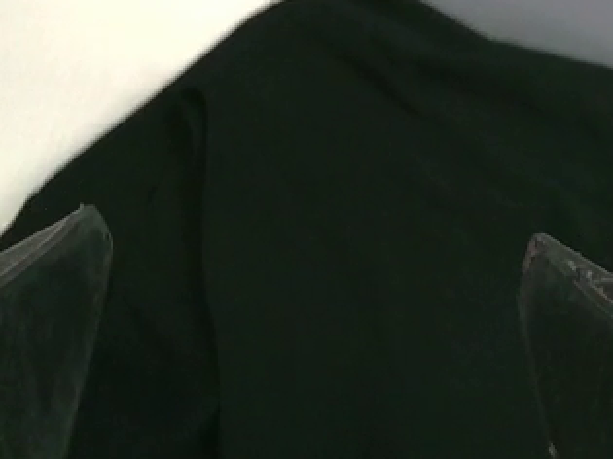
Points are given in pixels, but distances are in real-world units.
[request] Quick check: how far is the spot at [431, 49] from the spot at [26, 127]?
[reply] 17.9 centimeters
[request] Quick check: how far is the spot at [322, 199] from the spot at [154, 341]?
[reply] 9.2 centimeters
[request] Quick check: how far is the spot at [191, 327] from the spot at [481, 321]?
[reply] 12.7 centimeters
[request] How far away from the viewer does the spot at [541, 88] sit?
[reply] 34.6 centimeters
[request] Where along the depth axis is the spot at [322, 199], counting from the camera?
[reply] 33.3 centimeters
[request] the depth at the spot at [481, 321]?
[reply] 33.9 centimeters
